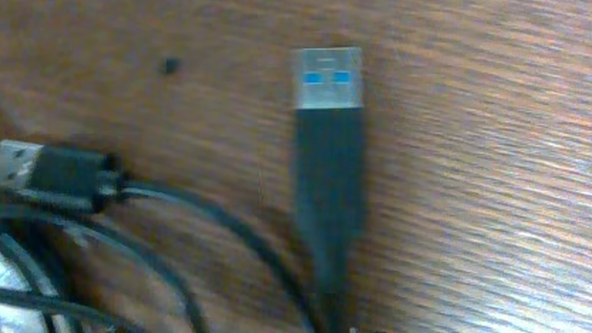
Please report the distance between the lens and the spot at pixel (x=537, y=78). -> 10.0 cm
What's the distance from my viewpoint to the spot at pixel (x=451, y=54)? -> 10.2 cm
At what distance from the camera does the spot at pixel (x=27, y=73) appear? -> 11.4 cm
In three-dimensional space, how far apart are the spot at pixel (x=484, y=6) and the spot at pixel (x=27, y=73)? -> 10.9 cm
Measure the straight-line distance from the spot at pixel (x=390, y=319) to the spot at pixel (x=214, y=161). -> 5.4 cm
